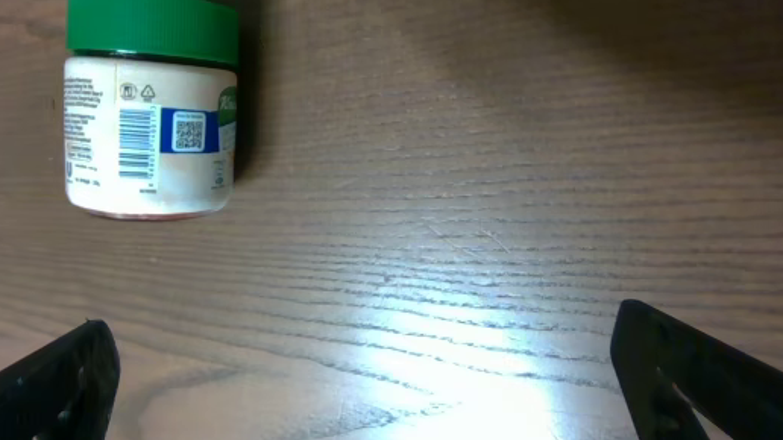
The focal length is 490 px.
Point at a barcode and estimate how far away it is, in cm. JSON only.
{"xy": [138, 117], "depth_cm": 17.6}
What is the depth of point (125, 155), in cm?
17.6
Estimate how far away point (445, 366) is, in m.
0.211
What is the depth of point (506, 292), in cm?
19.8
